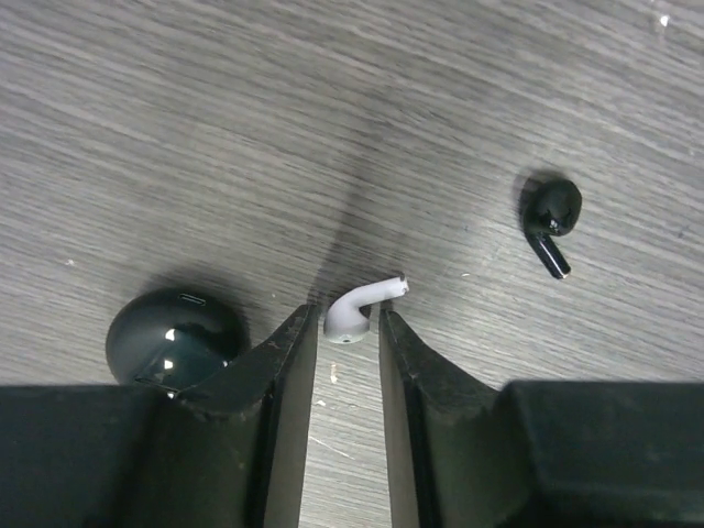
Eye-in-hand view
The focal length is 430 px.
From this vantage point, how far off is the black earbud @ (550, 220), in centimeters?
12.0 centimeters
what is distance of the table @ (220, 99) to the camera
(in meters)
0.118 meters
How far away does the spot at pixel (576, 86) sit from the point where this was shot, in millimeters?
111 millimeters
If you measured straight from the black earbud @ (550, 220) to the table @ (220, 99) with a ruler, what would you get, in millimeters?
97 millimeters
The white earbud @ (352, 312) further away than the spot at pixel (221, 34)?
yes
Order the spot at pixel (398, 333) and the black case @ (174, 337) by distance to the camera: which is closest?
the spot at pixel (398, 333)
